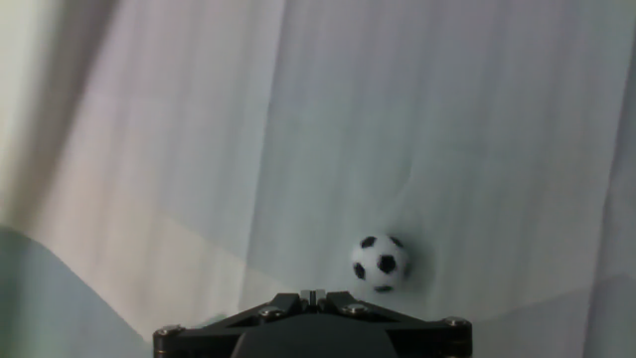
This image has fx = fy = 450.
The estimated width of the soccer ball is 35 millimeters.
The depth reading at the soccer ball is 287 millimeters.
